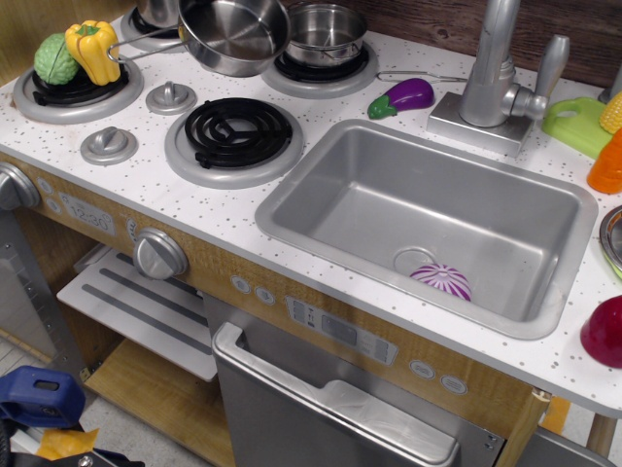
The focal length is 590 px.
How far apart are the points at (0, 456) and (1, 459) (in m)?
0.002
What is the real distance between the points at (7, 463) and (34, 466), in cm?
1.3
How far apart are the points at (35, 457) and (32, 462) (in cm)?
0.2
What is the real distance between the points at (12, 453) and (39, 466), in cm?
1.5
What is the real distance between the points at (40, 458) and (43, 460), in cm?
0.2
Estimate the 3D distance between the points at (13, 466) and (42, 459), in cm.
1.2
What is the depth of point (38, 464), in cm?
25.8
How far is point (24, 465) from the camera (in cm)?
25.7
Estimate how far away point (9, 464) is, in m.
0.258
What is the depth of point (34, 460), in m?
0.259
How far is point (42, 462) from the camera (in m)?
0.258
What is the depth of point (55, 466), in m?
0.257
